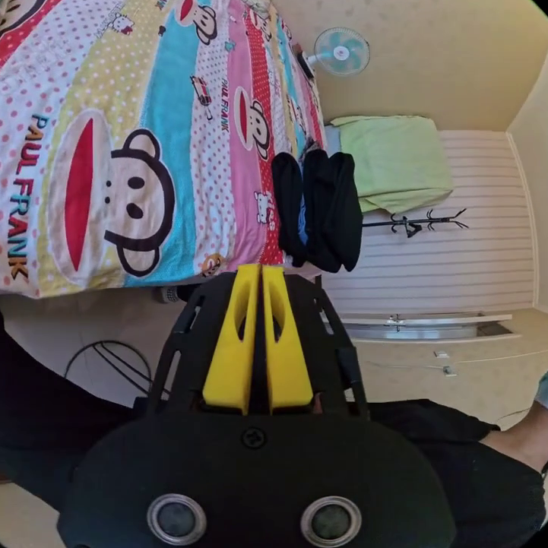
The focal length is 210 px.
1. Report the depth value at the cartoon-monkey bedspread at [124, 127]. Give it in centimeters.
Depth: 21 centimeters.
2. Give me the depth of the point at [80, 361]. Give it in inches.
The point at [80, 361] sits about 24 inches away.
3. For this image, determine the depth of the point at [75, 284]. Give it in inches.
The point at [75, 284] sits about 8 inches away.
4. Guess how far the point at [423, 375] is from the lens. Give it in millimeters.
The point at [423, 375] sits about 1090 millimeters away.
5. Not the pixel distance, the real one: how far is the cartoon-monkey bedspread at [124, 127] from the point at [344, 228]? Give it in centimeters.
61 centimeters or so.
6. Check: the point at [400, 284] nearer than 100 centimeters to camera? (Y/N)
N
